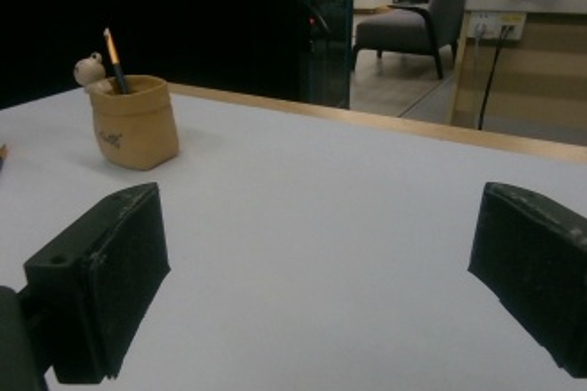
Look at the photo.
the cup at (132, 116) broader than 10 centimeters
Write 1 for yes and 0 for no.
0
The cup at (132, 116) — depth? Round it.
0.36 meters
